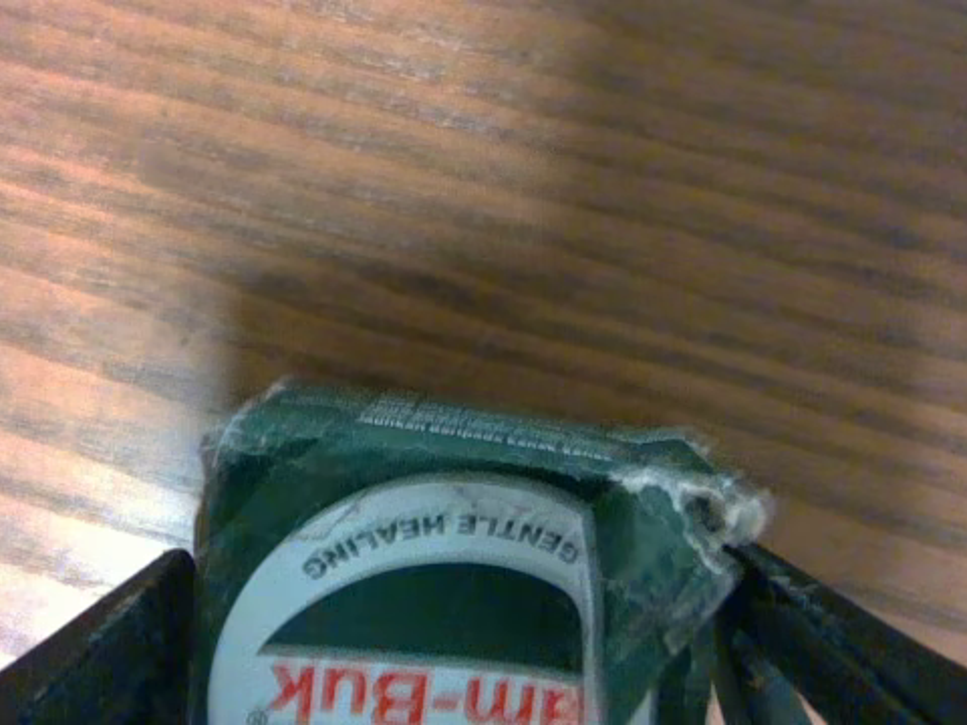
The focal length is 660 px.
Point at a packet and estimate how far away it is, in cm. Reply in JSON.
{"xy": [468, 570], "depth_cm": 7.3}
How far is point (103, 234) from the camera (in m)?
0.098
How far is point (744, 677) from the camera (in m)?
0.084
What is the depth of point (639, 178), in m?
0.095
